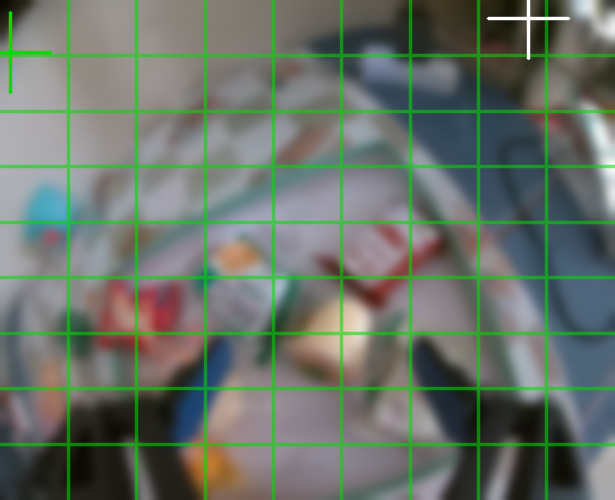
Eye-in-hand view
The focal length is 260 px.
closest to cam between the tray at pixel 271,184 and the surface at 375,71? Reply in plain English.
Should be the tray at pixel 271,184.
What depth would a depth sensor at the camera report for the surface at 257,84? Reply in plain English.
About 29.3 centimetres from the camera.
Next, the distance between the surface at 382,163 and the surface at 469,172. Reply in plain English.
Close to 8.3 centimetres.
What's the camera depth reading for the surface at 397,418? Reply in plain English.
12.4 centimetres.
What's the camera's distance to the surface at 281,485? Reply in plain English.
I'd say 13.5 centimetres.
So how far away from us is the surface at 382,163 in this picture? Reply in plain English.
That's 20.4 centimetres.
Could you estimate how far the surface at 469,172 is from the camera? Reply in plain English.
The surface at 469,172 sits about 19.3 centimetres away.
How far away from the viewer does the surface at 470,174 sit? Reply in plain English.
The depth is 19.2 centimetres.
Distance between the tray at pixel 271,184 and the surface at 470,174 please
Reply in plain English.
Just about 17.4 centimetres.
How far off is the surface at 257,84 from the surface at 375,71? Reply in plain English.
Close to 15.3 centimetres.
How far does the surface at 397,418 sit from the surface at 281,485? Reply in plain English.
It's about 10.9 centimetres.
